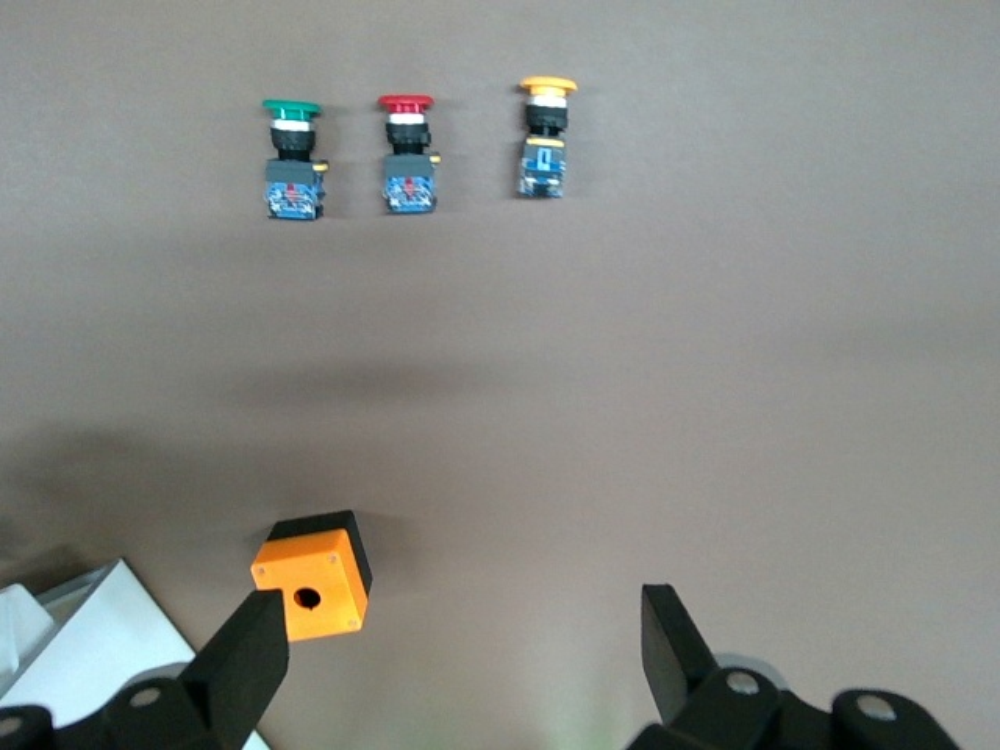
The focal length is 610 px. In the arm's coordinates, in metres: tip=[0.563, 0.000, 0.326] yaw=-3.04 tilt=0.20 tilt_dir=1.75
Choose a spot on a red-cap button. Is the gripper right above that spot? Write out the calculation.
Red-cap button: at (397, 102)
Spot straight below the gripper: (478, 323)
Gap right in the image ≈ -0.050 m
Gap up in the image ≈ 0.158 m
Image right, in the arm's axes = (cos(yaw), sin(yaw)) = (cos(-3.04), sin(-3.04)) = (-0.995, -0.101)
Image up, in the arm's axes = (-sin(yaw), cos(yaw)) = (0.101, -0.995)
Move = gap right * image right + gap up * image up = -0.050 * (-0.995, -0.101) + 0.158 * (0.101, -0.995) = (0.066, -0.152) m
New position = tip + move = (0.563, 0.000) + (0.066, -0.152) = (0.629, -0.152) m
Distance to move = sqrt(0.066^2 + (-0.152)^2) = 0.166 m
Lined up (within 0.02 m)? 0.166 >= 0.02, so no
